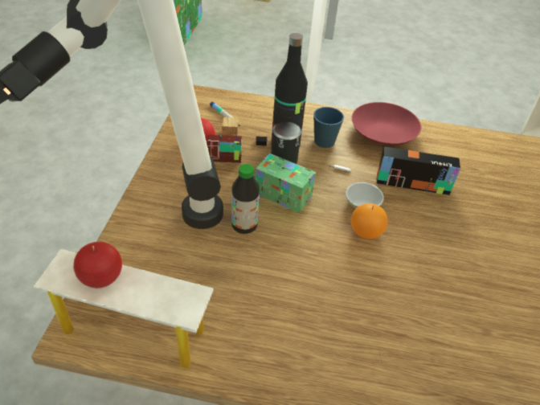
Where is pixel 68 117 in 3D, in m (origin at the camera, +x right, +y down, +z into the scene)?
(-0.944, -0.398, 2.464)

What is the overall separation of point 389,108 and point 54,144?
1.544m

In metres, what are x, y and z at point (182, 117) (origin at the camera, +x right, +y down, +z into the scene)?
(-0.157, -0.153, 0.949)

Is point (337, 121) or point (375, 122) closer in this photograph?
point (337, 121)

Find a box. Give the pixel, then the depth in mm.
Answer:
(225,148), 1276 mm

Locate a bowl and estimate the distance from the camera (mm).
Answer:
[386, 123], 1455 mm

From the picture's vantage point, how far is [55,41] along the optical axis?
89.1 cm

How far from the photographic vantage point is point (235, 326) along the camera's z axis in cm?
97.9

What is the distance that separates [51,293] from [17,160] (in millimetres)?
1585

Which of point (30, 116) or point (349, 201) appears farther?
point (30, 116)

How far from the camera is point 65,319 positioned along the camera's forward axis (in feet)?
3.009

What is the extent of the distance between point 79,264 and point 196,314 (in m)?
0.198

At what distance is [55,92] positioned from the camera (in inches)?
102.60

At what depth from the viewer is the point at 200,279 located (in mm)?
1051

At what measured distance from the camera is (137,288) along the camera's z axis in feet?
2.847

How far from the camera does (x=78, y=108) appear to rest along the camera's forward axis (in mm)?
2517

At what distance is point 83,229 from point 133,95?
90.6 centimetres

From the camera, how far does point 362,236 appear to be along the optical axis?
3.719ft
